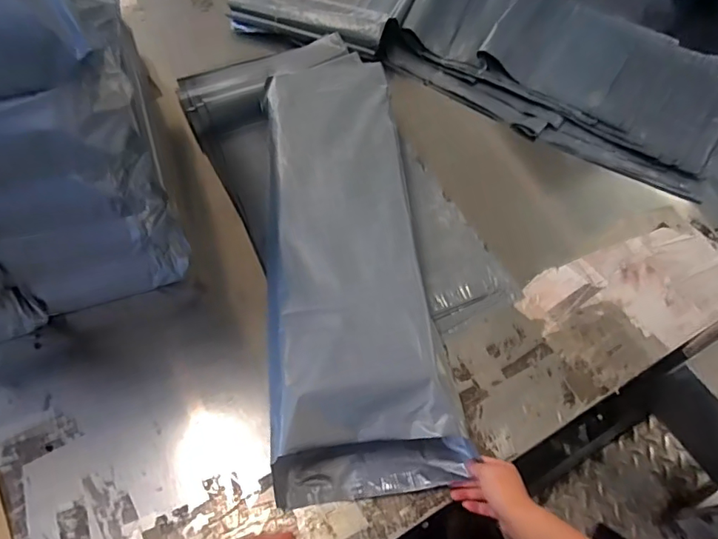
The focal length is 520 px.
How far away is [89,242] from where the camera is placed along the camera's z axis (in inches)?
28.23

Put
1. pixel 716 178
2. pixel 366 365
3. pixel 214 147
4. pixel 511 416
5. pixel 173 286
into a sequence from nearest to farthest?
1. pixel 366 365
2. pixel 511 416
3. pixel 173 286
4. pixel 214 147
5. pixel 716 178

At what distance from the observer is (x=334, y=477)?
708 mm

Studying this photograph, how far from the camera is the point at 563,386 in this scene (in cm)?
79.6

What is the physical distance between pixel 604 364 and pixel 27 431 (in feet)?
2.864

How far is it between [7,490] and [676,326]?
3.396 feet

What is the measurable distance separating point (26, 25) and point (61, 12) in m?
0.032

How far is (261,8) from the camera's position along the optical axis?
116.1 centimetres

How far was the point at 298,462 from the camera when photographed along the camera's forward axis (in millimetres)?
724

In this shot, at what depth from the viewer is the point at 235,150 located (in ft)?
3.212

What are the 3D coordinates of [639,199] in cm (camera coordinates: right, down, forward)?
(54.3, -13.5, 100.2)

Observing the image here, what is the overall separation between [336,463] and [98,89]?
21.58 inches

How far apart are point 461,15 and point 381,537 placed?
1.118m

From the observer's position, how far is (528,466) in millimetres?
1533

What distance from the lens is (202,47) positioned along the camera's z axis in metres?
1.183

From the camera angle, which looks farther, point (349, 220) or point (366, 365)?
point (349, 220)

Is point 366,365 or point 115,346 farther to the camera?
point 115,346

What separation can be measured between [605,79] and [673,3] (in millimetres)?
429

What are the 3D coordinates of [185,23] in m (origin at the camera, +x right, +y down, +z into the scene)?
(-0.406, -0.575, 1.209)

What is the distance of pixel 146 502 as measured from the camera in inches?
27.57

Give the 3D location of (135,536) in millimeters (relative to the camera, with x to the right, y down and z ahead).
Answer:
(-294, 351, 680)

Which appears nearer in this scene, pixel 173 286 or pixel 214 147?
pixel 173 286

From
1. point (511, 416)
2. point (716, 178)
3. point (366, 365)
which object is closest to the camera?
point (366, 365)
